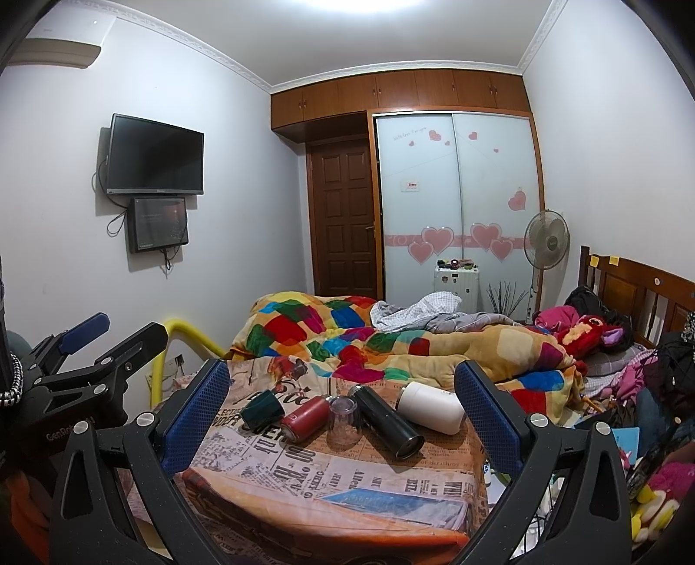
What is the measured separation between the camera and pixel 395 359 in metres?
0.924

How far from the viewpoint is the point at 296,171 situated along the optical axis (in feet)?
9.784

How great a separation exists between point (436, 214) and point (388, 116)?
1.015m

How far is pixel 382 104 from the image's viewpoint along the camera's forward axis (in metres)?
2.013

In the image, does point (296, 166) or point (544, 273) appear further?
point (296, 166)

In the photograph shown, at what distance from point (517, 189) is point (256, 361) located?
92.72 inches

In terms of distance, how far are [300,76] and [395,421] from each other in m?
2.906

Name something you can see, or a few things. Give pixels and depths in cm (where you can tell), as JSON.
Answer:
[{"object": "red flask", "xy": [305, 417], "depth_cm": 48.7}, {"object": "clear glass", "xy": [344, 419]}, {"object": "white cup", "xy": [432, 407], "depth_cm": 45.4}, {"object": "black flask", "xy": [387, 419], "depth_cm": 45.2}, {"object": "dark green cup", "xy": [262, 408], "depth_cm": 52.0}]

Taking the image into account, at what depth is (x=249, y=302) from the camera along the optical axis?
7.255ft

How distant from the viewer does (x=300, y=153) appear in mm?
3002

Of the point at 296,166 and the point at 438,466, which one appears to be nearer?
the point at 438,466

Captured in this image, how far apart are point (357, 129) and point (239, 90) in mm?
1320

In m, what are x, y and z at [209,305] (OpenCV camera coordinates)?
(-0.912, 0.125, 1.736)

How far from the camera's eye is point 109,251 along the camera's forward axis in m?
0.974

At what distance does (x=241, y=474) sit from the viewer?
39.2cm

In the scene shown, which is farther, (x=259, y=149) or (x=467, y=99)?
(x=259, y=149)

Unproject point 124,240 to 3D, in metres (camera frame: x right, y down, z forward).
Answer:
(-1.126, -0.247, 1.067)

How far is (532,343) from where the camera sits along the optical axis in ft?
2.274
